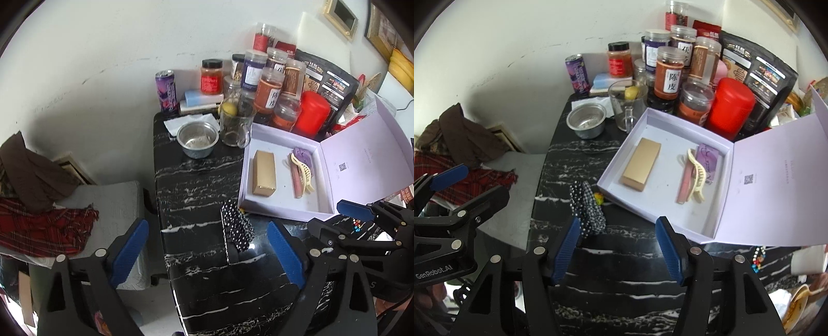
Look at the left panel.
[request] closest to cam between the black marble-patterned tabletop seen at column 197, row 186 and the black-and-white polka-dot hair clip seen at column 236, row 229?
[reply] Should be the black-and-white polka-dot hair clip.
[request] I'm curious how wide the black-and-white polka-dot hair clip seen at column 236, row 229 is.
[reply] Close to 4.9 centimeters.
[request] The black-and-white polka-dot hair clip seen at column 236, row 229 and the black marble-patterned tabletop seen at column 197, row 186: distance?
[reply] I get 14.1 centimeters.
